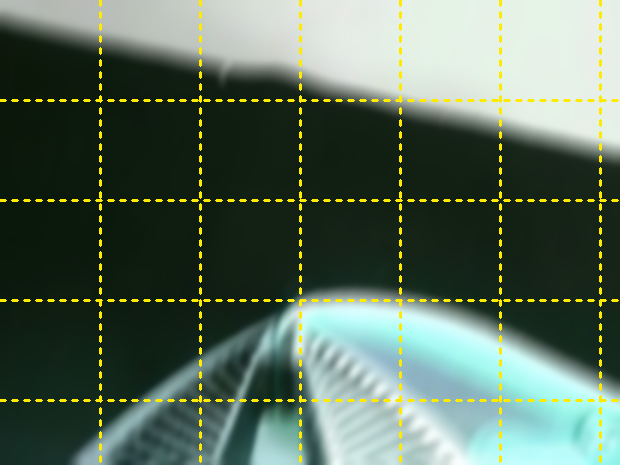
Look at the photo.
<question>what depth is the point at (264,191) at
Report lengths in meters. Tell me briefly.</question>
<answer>The camera depth at the point at (264,191) is 0.38m.</answer>
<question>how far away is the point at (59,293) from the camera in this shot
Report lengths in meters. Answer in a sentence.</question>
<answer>Along the camera's viewing axis, the point at (59,293) is 0.34m out.</answer>
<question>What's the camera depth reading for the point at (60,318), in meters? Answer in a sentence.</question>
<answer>The z-distance from the camera to the point at (60,318) is 0.34m.</answer>
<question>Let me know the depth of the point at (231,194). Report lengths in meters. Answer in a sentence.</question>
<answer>In this image, the depth of the point at (231,194) is roughly 0.38m.</answer>
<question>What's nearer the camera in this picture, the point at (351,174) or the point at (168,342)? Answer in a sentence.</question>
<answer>Between the point at (351,174) and the point at (168,342), the one that comes first in depth is the point at (168,342).</answer>
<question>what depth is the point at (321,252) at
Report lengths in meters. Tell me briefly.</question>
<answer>The point at (321,252) appears at a camera distance of 0.36m.</answer>
